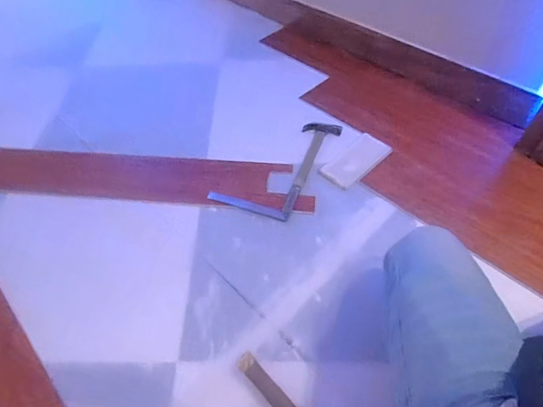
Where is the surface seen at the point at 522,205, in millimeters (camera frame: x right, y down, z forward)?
(657, 5, 1016)

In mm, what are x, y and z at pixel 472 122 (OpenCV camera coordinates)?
(621, -250, 1194)

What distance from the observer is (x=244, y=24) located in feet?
5.151

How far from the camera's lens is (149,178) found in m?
1.103

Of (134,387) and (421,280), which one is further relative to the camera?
(134,387)

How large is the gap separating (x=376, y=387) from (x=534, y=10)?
103.6cm

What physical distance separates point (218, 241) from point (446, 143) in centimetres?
74.3

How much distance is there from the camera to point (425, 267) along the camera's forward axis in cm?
62.1

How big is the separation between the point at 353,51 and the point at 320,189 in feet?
1.998

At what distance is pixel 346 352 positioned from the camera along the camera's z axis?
0.828 metres

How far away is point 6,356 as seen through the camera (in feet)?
2.632

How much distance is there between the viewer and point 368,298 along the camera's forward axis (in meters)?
0.907

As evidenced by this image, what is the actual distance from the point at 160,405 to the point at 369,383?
0.426m

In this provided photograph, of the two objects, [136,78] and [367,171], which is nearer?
[367,171]

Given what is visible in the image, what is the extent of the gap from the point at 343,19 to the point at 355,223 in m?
0.783

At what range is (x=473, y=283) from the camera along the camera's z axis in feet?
1.951

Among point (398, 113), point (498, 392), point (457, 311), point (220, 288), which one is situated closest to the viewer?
point (498, 392)

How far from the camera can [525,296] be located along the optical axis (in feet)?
2.811

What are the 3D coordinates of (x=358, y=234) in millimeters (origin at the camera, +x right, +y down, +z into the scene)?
(225, 80, 997)

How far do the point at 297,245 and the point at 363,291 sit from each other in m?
0.195

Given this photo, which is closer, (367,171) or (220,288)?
(220,288)

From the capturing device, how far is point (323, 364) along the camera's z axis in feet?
2.651

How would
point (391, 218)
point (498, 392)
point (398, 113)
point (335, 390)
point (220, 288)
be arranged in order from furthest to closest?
point (398, 113), point (391, 218), point (220, 288), point (335, 390), point (498, 392)
